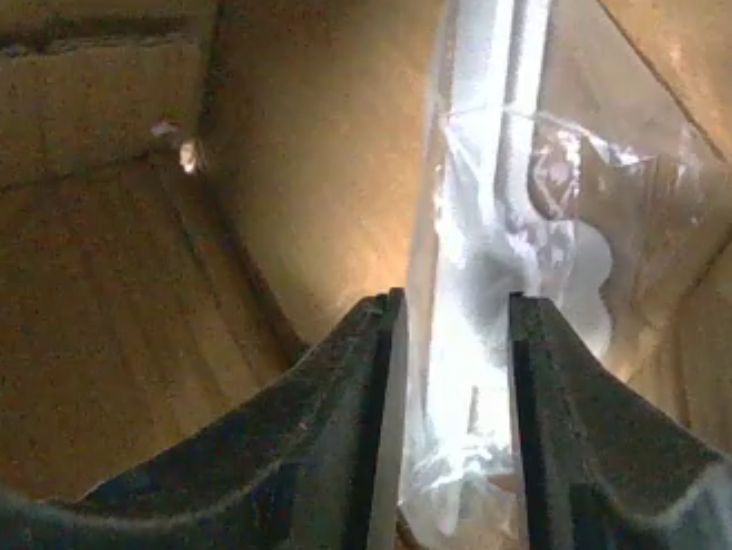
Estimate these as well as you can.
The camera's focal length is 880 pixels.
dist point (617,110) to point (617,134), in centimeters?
The distance is about 0.5 cm.
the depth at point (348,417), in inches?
The camera is 4.1 in from point (348,417).
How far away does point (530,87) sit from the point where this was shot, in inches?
6.2 in or so.
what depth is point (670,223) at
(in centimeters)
Close to 16.3 cm.
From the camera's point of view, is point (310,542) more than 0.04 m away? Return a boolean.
true
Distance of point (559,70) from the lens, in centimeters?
Depth: 15.9 cm.
